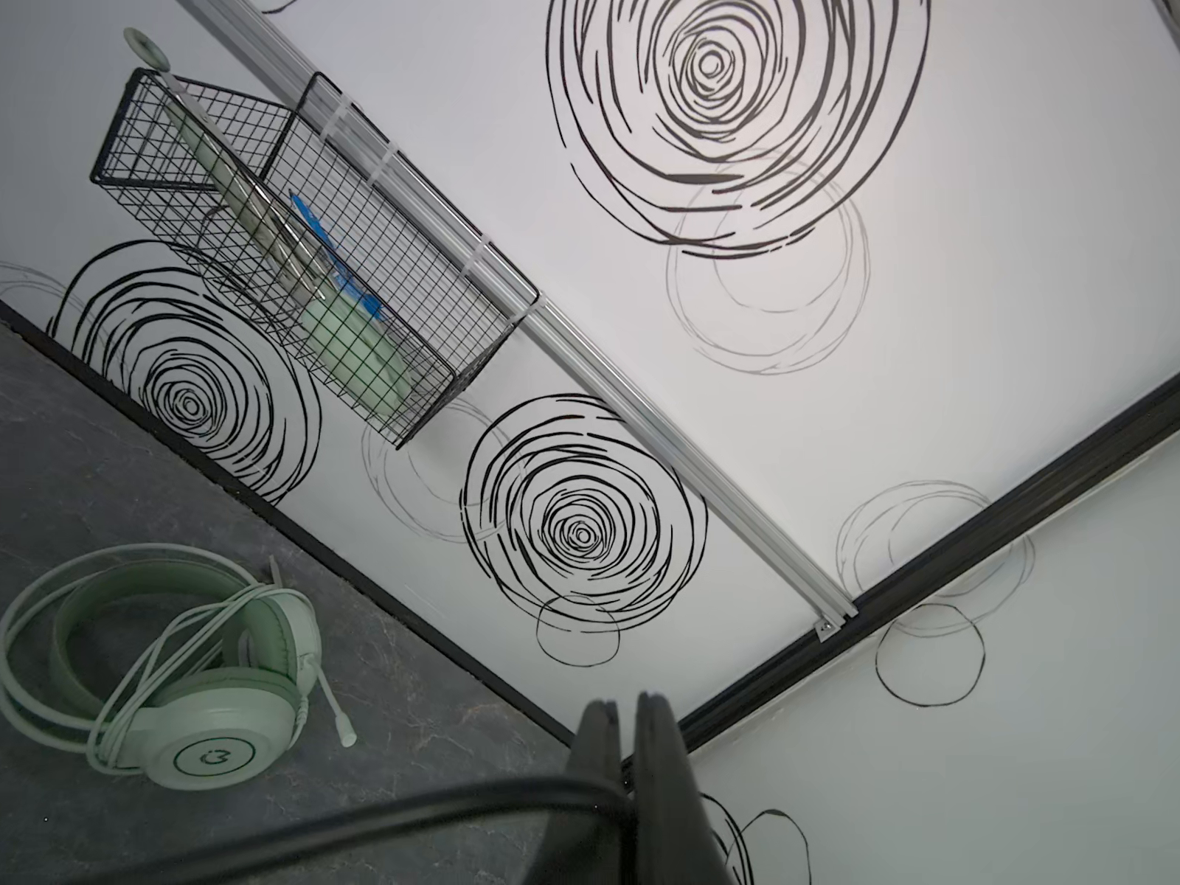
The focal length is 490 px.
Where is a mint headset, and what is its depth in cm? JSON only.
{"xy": [203, 714], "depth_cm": 37.2}
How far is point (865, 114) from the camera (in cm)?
43.9
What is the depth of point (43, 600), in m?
0.41
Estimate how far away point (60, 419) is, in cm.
51.5
